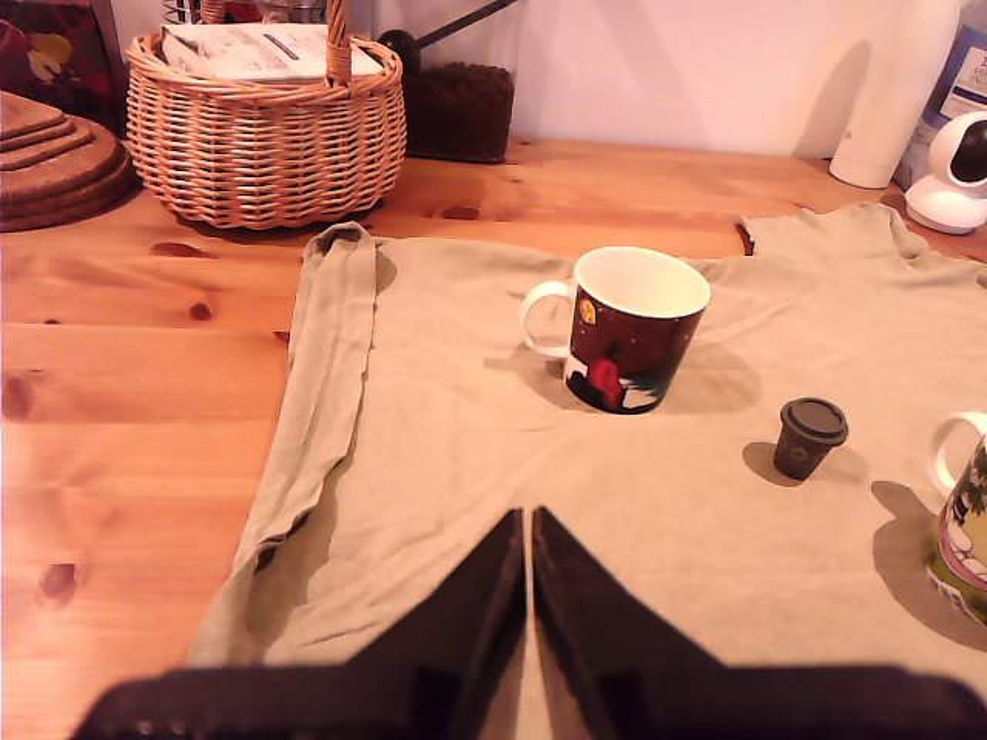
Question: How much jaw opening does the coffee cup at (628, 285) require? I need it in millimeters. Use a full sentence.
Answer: The width across the coffee cup at (628, 285) works out to 98 millimeters.

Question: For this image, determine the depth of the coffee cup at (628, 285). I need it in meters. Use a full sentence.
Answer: The coffee cup at (628, 285) is at a depth of 0.441 meters.

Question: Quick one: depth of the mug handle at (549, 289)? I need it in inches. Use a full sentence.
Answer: The z-distance from the camera to the mug handle at (549, 289) is 16.9 inches.

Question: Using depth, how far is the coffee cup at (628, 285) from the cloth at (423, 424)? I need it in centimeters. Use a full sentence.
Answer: The distance from the coffee cup at (628, 285) to the cloth at (423, 424) is 15.7 centimeters.

